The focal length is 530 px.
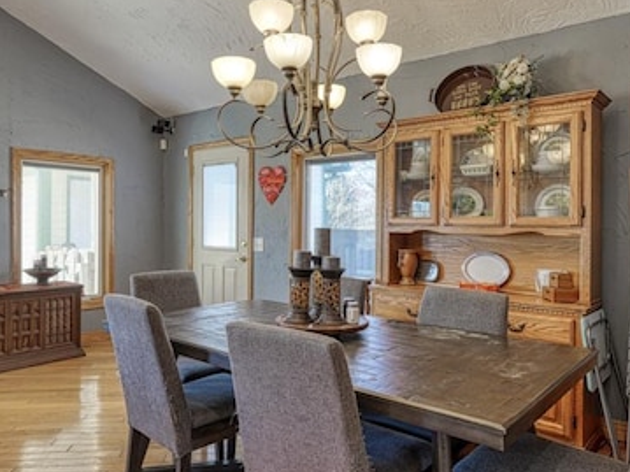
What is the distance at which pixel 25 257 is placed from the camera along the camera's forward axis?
5022mm

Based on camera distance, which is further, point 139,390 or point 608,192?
point 608,192

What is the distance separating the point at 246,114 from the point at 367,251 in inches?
73.0

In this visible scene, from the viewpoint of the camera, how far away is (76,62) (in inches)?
207

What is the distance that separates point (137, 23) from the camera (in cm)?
438

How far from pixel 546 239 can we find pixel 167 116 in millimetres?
4230

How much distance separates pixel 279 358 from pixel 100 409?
100 inches

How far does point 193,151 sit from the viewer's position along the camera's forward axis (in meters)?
5.63

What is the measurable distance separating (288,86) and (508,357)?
1325mm

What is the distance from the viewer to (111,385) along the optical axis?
159 inches

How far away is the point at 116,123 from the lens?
18.3 feet

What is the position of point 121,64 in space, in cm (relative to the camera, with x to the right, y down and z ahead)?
(-185, -164, 511)

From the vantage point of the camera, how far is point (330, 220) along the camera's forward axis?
4547 millimetres

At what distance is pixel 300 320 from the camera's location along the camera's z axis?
2244 mm

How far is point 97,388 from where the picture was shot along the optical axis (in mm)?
3950

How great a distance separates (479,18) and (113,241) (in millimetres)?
4113

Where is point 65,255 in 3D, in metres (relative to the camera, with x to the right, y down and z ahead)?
(-2.47, 0.19, 5.28)

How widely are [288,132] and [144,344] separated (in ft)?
3.37

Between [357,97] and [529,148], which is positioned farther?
[357,97]

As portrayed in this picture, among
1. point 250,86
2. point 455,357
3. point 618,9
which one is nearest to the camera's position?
point 455,357

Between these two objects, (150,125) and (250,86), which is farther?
(150,125)

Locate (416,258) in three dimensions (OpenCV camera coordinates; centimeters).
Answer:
(72, 16, 373)

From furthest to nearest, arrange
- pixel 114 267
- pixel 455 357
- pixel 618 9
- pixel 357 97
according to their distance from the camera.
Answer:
1. pixel 114 267
2. pixel 357 97
3. pixel 618 9
4. pixel 455 357
